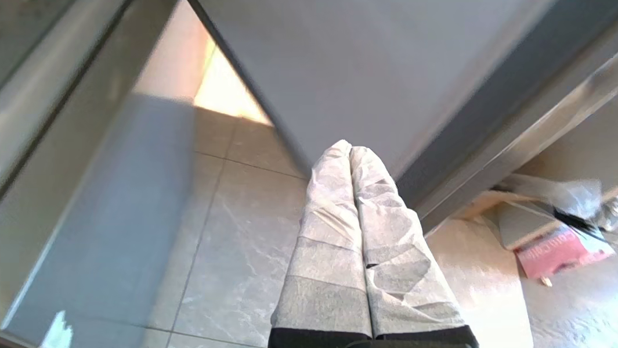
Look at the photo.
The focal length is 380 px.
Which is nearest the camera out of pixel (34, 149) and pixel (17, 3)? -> Pixel (17, 3)
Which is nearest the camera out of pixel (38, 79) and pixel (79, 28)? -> Pixel (38, 79)
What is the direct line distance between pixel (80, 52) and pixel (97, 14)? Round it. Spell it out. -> Five centimetres
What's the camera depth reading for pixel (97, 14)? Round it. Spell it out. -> Thirty-nine centimetres
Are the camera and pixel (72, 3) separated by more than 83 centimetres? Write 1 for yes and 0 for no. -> 0
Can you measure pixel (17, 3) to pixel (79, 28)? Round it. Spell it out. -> Nine centimetres
